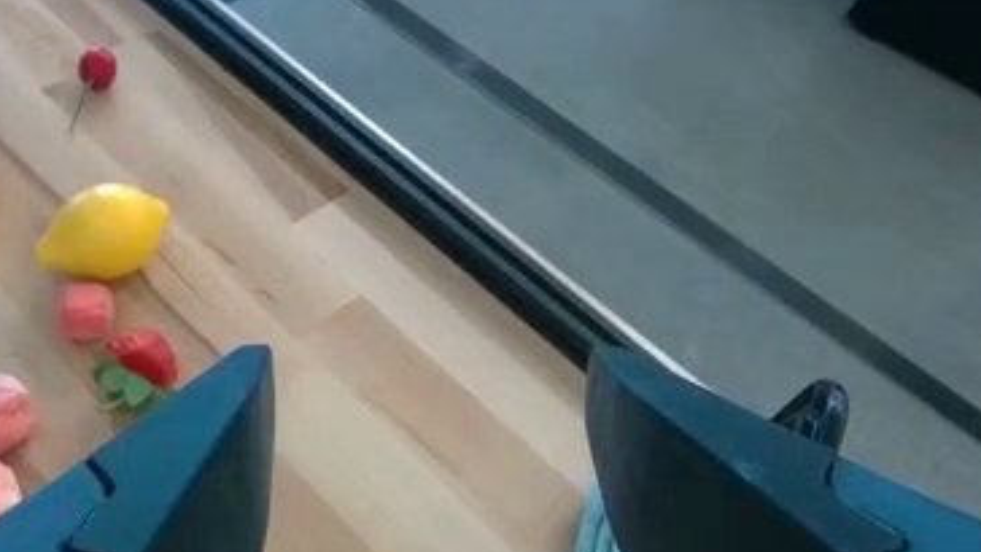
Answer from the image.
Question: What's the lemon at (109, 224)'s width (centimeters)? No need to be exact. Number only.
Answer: 4

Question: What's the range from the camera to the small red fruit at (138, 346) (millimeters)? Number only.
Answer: 365

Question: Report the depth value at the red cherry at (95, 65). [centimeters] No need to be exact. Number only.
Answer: 49

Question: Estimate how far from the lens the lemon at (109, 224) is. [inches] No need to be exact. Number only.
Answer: 16

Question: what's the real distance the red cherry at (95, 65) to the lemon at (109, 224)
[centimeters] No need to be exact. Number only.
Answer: 14

